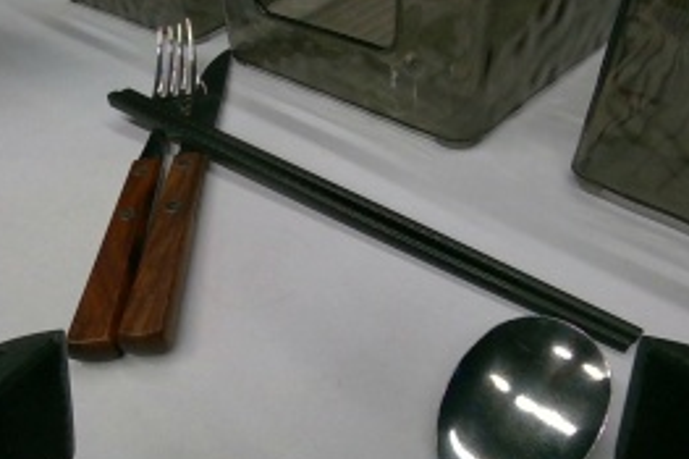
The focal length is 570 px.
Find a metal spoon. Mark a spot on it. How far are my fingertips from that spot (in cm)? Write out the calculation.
Where the fingertips would meet: at (330, 340), depth ≈ 11.2 cm
Metal spoon: at (522, 415), depth ≈ 13.6 cm
Ahead = object depth − fingertip depth = 13.6 − 11.2 = 2.4 cm
Right of the fingertips ≈ 4.8 cm
Down from the fingertips ≈ 1.9 cm
Distance = √(ahead² + right² + down²) = √(2.4² + 4.8² + 1.9²) = 5.7 cm
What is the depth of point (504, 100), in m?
0.223
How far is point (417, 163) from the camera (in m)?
0.222
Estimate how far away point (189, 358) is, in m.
0.176
